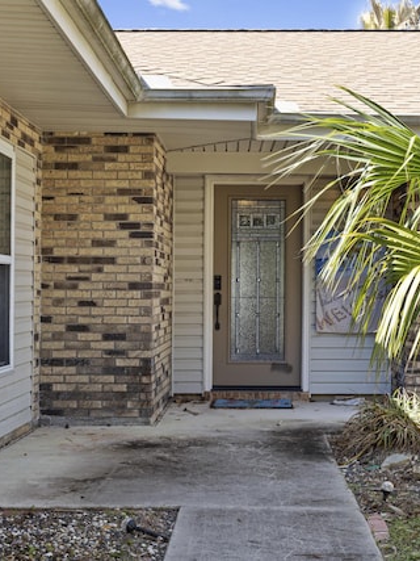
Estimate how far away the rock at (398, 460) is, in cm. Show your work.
Endpoints: (381, 463), (412, 457)
True size ≈ 21.0 cm
Size in the image = √((412 − 381)² + (463 − 457)²) = 32 px
Focal length ≈ 750 px
Distance = focal length × true size ÷ size in the image = 750 × 21.0 ÷ 32 = 492.2 cm
